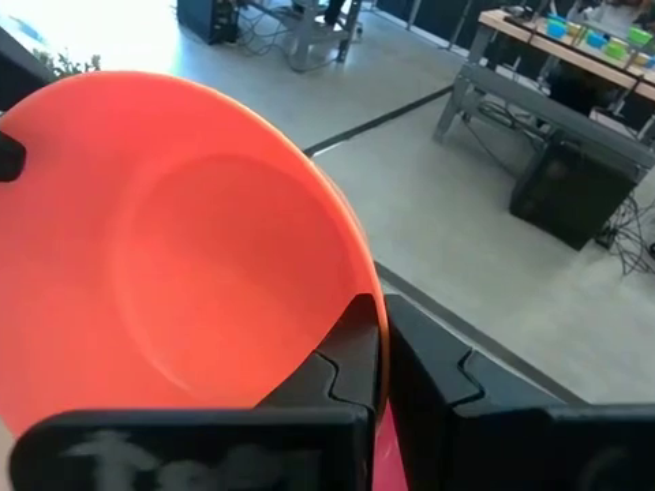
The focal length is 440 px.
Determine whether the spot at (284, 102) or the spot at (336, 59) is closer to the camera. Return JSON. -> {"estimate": "spot at (284, 102)"}
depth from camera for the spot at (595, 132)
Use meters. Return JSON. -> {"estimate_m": 2.38}
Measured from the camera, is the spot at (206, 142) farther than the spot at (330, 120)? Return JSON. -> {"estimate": false}
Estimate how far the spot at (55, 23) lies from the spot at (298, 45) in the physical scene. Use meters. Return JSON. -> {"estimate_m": 1.63}
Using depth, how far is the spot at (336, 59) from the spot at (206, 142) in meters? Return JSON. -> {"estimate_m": 3.88}
